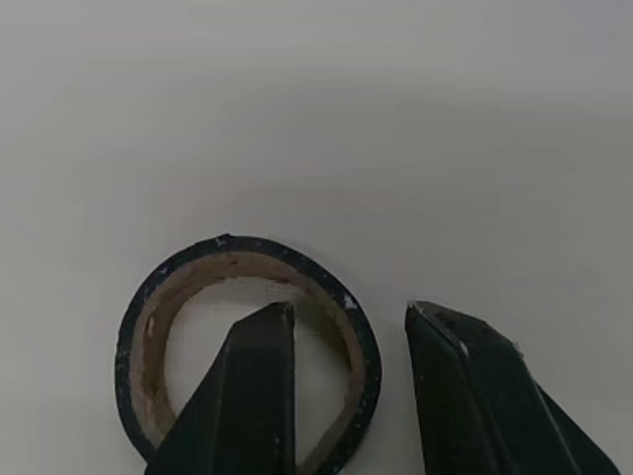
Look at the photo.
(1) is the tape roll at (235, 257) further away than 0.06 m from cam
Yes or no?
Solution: yes
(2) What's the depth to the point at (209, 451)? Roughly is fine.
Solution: 0.06 m
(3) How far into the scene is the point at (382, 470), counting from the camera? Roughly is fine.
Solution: 0.10 m
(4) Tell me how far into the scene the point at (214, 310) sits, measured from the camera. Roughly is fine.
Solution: 0.11 m
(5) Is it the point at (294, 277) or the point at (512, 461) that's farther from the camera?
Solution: the point at (294, 277)
